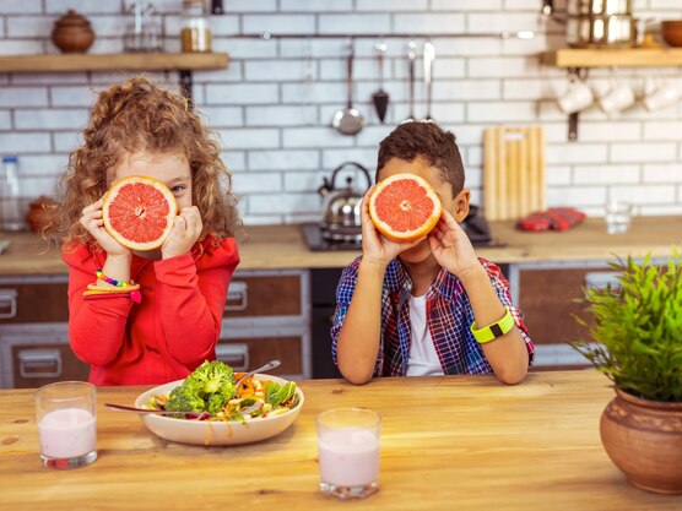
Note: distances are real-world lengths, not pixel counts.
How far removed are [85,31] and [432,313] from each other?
2.34 m

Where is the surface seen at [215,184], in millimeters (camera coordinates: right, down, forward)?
(-325, -184, 2661)

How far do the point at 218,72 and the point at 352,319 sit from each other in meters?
2.36

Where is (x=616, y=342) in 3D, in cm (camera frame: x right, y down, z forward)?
(43, 14, 162)

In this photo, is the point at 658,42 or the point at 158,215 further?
the point at 658,42

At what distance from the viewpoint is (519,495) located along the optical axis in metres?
1.62

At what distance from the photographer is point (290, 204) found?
4.56 m

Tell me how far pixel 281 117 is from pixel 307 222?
18.9 inches

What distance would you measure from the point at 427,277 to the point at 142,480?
3.57 ft

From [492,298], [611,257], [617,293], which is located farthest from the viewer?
[611,257]

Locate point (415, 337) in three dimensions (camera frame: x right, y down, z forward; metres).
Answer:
(0.18, 0.20, 2.53)

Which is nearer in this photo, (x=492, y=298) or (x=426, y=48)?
(x=492, y=298)

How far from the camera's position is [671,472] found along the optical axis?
158cm

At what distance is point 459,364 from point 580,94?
7.56 feet

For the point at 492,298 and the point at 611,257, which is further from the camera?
the point at 611,257

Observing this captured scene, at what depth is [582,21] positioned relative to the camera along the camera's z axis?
426cm

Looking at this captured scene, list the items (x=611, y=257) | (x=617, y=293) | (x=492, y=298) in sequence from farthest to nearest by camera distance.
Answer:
(x=611, y=257), (x=492, y=298), (x=617, y=293)

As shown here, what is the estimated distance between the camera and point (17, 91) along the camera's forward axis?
4386 mm

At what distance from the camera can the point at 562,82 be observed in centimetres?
457

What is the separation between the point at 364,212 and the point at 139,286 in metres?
0.58

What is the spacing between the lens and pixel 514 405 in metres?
2.07

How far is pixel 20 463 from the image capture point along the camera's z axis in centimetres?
178

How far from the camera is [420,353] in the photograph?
2.53 meters
